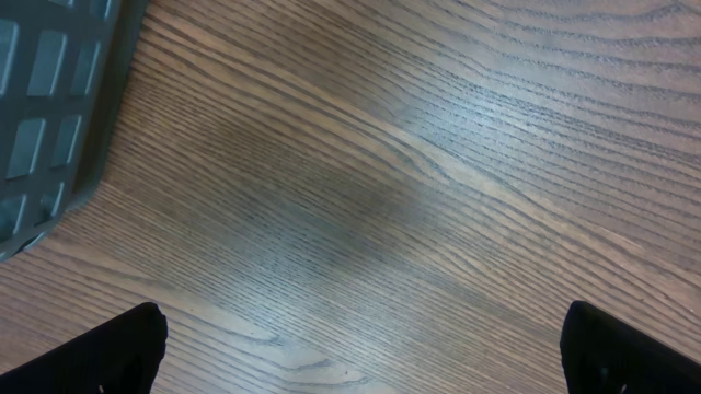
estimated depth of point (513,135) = 8.2 inches
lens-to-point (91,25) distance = 6.0 inches
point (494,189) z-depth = 8.5 inches
